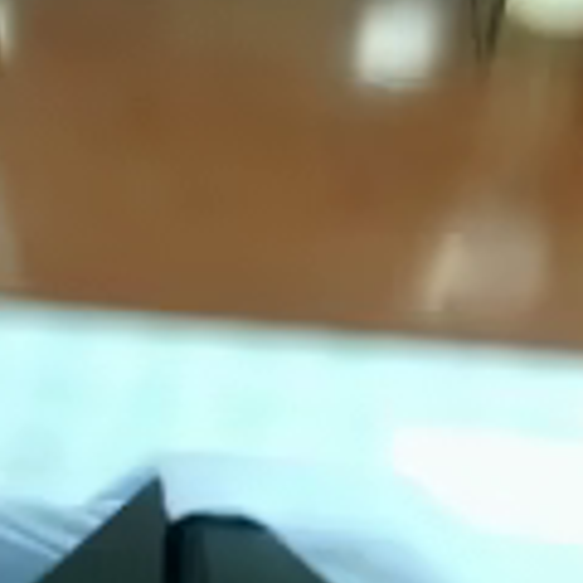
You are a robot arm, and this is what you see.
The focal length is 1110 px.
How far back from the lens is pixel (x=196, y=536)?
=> ~16.9 centimetres
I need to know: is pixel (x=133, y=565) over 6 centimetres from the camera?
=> Yes
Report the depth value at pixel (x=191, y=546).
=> ~17.2 centimetres
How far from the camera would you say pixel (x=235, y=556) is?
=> ~15.7 centimetres
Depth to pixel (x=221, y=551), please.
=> ~15.9 centimetres
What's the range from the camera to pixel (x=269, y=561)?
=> ~15.6 centimetres
